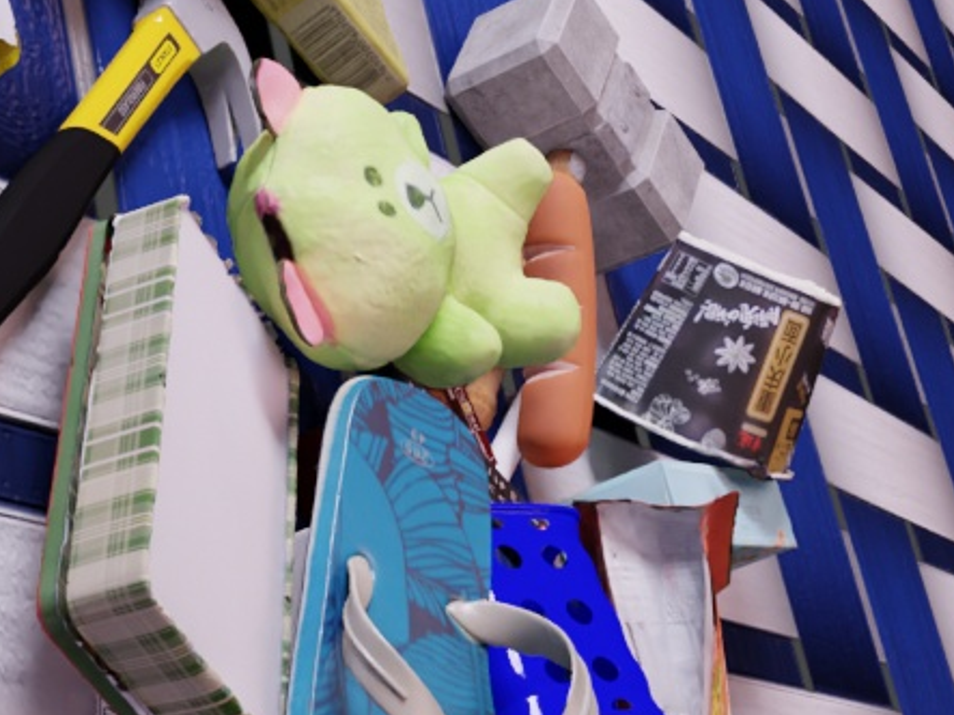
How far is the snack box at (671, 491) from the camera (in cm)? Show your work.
Edge pixels: (588, 488), (795, 546)
Physical size across the line of sight ≈ 12.5 cm
Size in the image = √((795 − 588)² + (546 − 488)²) = 215 px
Focal length ≈ 1980 px
Distance from the camera = focal length × physical size ÷ size in the image = 1980 × 12.5 ÷ 215 = 115.1 cm
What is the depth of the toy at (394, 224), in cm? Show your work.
Edge pixels: (227, 191), (547, 191)
Physical size across the line of sight ≈ 14.4 cm
Size in the image = 547 − 227 = 320 px
Distance from the camera = focal length × physical size ÷ size in the image = 1980 × 14.4 ÷ 320 = 89.1 cm
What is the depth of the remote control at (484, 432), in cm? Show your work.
Edge pixels: (464, 384), (537, 516)
Physical size across the line of sight ≈ 7.1 cm
Size in the image = √((537 − 464)² + (516 − 384)²) = 151 px
Distance from the camera = focal length × physical size ÷ size in the image = 1980 × 7.1 ÷ 151 = 93.1 cm
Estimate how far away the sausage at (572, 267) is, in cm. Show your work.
Edge pixels: (567, 156), (554, 468)
Physical size across the line of sight ≈ 16.6 cm
Size in the image = √((567 − 554)² + (468 − 156)²) = 312 px
Distance from the camera = focal length × physical size ÷ size in the image = 1980 × 16.6 ÷ 312 = 105.3 cm
